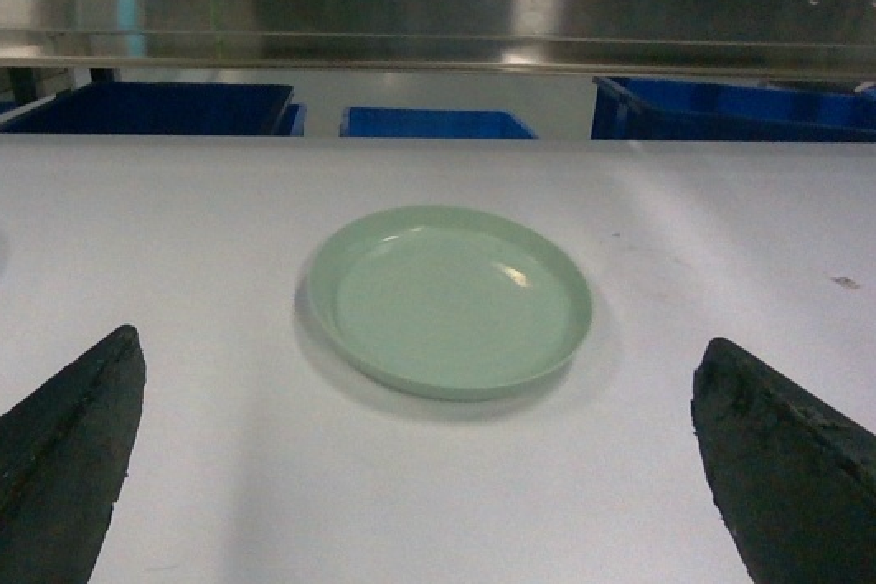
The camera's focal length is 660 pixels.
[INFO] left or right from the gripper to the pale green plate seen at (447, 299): right
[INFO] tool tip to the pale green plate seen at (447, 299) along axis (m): 0.276
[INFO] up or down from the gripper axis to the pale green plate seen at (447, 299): down
